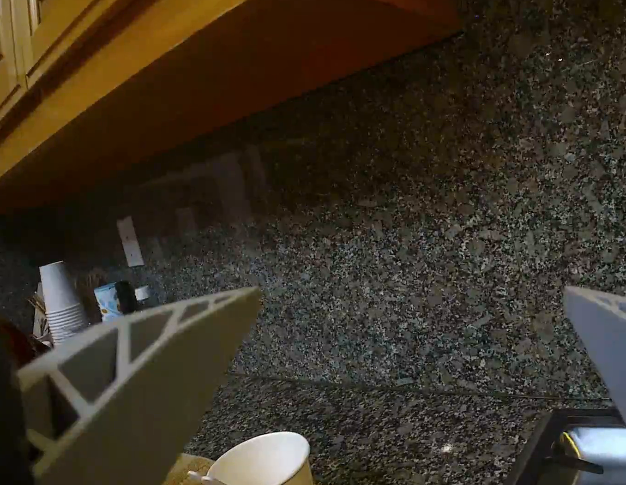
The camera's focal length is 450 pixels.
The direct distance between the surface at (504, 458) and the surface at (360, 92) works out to 466 mm.
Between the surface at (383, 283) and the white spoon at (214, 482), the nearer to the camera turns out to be the white spoon at (214, 482).
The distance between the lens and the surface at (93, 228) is 1204 mm.
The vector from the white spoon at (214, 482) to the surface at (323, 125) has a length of 447 mm.
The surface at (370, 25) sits 395 mm from the camera.
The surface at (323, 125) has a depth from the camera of 634 mm.
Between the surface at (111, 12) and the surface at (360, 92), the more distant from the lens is the surface at (360, 92).
